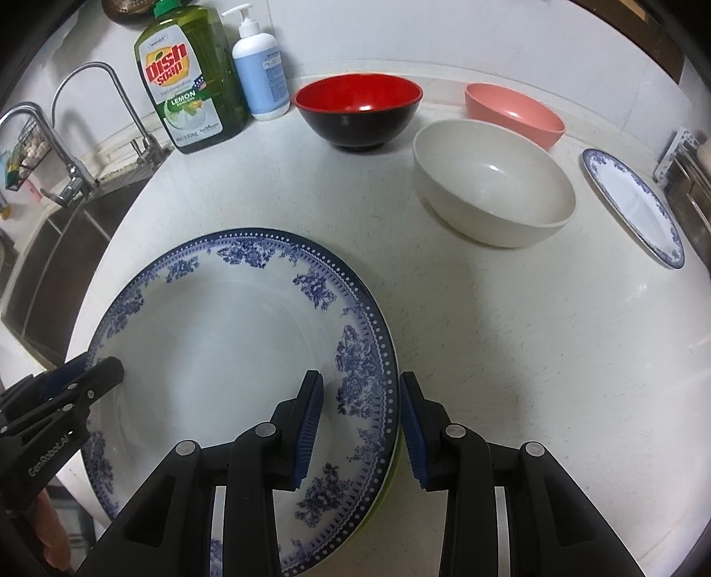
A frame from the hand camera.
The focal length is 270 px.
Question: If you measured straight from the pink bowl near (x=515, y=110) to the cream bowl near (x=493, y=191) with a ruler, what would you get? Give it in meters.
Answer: 0.171 m

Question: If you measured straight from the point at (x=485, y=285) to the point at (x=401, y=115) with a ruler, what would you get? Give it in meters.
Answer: 0.151 m

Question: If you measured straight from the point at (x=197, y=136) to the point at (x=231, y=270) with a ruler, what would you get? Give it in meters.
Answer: 0.253 m

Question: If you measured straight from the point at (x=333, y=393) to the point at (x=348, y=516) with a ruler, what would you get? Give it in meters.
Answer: 0.055 m

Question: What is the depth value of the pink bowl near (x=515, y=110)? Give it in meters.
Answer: 0.241 m

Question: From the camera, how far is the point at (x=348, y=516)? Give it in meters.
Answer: 0.081 m

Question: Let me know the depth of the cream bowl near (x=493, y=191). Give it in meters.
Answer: 0.208 m

